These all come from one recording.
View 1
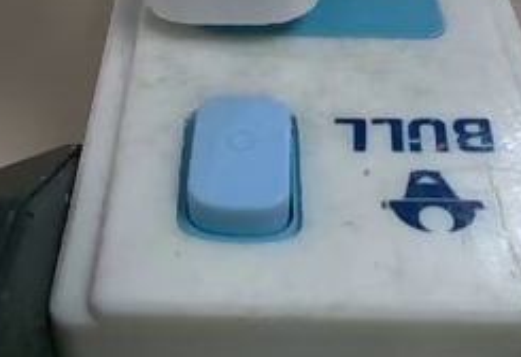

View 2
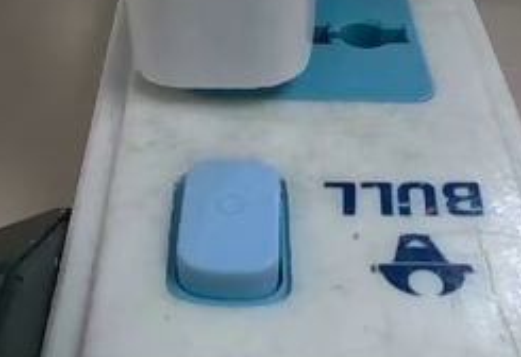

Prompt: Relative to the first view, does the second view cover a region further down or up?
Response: up

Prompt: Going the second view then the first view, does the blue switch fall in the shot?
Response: no

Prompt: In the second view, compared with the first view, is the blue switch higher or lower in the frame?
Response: lower

